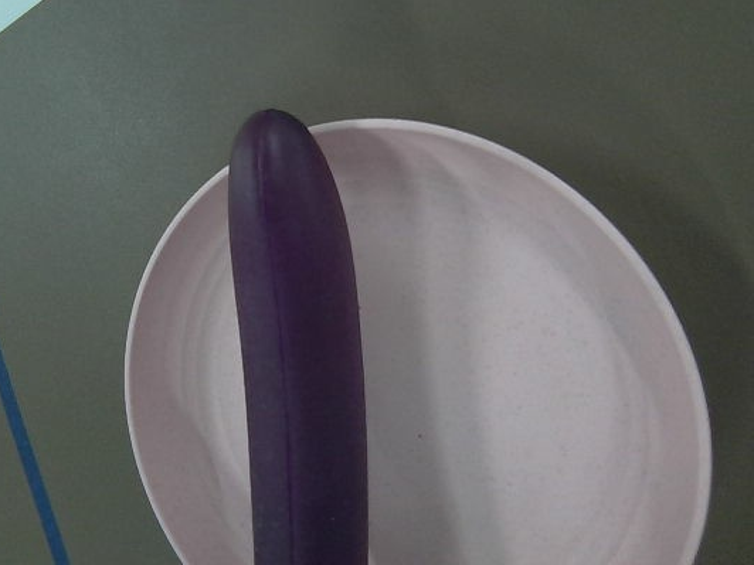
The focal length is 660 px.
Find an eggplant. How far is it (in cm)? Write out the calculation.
Position in the image: (292, 264)
Endpoints: (241, 342), (359, 333)
Apparent size = √((359 - 241)² + (342 - 333)²) = 118 px
Actual size ≈ 3.8 cm
Distance = focal length × actual size / apparent size = 660 × 3.8 / 118 = 21.3 cm
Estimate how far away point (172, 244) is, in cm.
25.2
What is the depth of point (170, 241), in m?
0.251
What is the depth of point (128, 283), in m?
0.298
